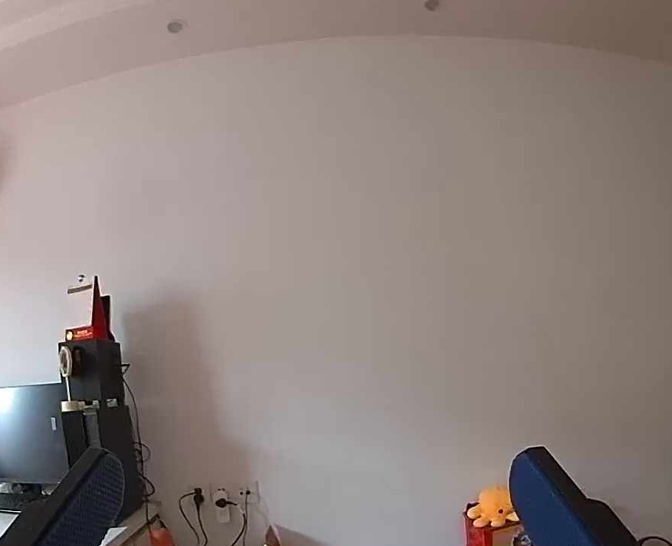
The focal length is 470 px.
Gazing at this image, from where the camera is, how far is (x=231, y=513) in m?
1.428

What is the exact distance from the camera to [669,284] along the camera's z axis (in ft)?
5.802

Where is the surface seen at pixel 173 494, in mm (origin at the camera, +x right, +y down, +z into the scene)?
(-569, 769, 1438)

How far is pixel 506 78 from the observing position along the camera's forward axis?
1.955 meters

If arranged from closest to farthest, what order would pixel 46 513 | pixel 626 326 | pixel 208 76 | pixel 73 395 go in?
1. pixel 46 513
2. pixel 73 395
3. pixel 626 326
4. pixel 208 76

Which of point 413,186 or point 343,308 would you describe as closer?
point 343,308

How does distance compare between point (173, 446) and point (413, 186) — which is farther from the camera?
point (413, 186)

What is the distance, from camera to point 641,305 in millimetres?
1731

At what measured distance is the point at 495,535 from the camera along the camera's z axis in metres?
1.276

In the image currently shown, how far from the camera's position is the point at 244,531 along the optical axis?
141.6 centimetres

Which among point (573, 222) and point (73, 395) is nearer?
point (73, 395)

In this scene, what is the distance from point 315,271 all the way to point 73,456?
1024mm

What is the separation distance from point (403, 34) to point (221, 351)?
5.266 feet

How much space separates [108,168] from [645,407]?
2.465 meters

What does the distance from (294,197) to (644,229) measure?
62.48 inches

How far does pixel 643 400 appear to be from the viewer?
64.03 inches

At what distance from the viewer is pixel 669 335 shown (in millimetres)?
1707

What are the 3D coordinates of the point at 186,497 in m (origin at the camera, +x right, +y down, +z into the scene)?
(-0.519, 0.774, 1.433)

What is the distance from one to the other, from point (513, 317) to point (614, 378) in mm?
543

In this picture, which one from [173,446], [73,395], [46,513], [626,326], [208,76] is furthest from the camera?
[208,76]

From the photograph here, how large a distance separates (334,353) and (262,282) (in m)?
0.358

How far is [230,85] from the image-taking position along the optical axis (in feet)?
6.088

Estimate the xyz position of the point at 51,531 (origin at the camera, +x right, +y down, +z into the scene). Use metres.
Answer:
(-0.055, 0.049, 0.068)
